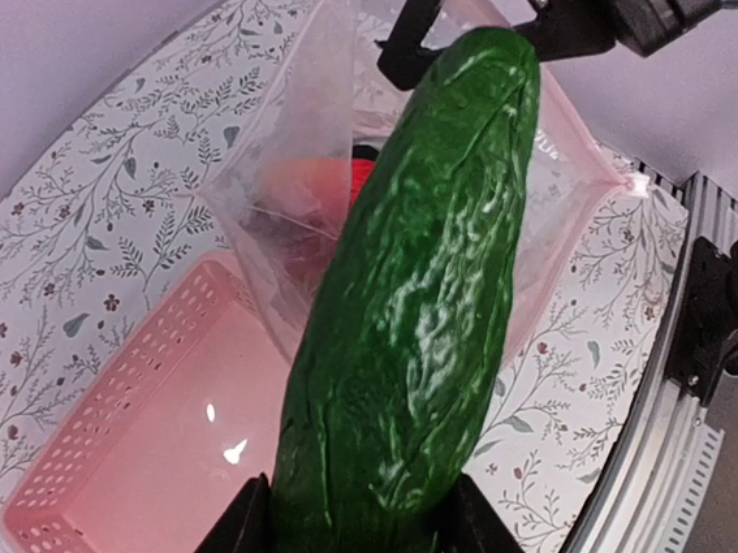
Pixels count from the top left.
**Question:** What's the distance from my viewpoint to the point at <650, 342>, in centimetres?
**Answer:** 40.2

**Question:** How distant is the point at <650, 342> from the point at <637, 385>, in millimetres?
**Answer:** 51

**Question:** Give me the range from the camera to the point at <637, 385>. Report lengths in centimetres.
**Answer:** 38.5

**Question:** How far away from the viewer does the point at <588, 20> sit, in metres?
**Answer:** 0.106

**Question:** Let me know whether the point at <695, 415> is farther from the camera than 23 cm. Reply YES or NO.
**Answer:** YES

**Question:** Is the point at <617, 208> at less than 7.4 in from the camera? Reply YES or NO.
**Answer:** NO

